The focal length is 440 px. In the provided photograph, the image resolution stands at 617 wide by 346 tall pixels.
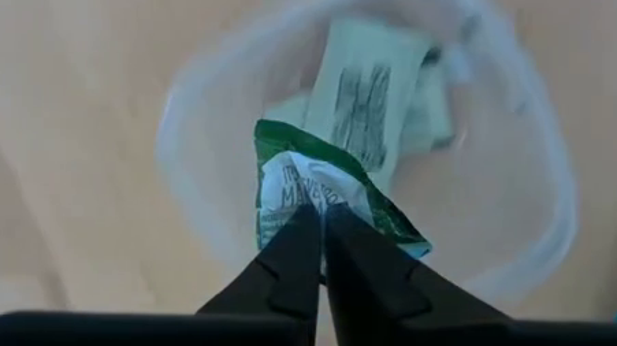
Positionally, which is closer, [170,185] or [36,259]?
[170,185]

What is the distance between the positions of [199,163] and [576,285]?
0.15m

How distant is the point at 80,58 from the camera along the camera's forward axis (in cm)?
15.0

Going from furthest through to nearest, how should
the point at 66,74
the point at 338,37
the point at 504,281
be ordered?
the point at 504,281 → the point at 66,74 → the point at 338,37

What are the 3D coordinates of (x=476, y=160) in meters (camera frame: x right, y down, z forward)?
(0.056, -0.004, 0.154)

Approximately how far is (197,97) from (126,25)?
1.35 inches

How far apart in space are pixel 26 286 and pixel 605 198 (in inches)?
9.55

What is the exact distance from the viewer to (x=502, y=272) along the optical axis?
0.568 feet

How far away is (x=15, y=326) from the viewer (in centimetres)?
3.4

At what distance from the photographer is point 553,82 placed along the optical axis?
0.14 metres

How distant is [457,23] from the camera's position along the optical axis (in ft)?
0.45

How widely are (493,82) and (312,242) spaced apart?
0.09 metres

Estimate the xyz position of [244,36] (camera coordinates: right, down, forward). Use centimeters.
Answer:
(-2.1, -4.5, 14.2)

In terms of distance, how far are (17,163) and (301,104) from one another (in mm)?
123

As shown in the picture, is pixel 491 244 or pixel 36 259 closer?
pixel 491 244

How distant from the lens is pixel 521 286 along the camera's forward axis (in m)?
0.17

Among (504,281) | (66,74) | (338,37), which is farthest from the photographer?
(504,281)

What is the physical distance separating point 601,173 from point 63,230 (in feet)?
0.68

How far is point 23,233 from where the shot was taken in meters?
0.19

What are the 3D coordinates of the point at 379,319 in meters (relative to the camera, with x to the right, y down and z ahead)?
(0.010, 0.021, 0.066)

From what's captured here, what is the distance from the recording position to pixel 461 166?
15.6 cm

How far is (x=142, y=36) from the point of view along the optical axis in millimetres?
145

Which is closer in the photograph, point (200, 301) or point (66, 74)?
point (66, 74)
